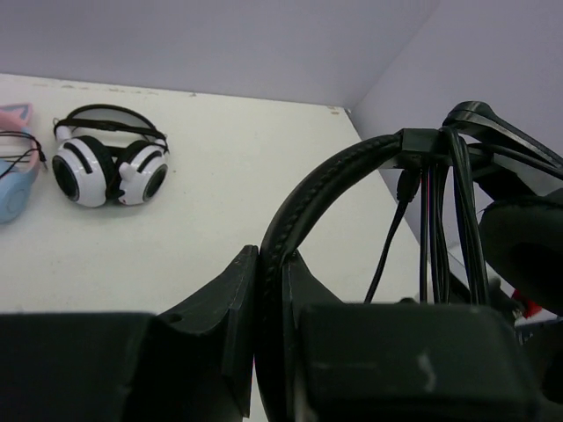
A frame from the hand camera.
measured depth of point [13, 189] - 41.1 cm
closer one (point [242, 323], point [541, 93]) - Point [242, 323]
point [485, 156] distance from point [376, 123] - 84.1 cm
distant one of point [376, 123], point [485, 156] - Point [376, 123]
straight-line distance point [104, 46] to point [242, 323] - 65.4 cm
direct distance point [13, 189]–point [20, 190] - 1.4 cm
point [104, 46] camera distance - 58.0 cm
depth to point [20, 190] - 42.5 cm
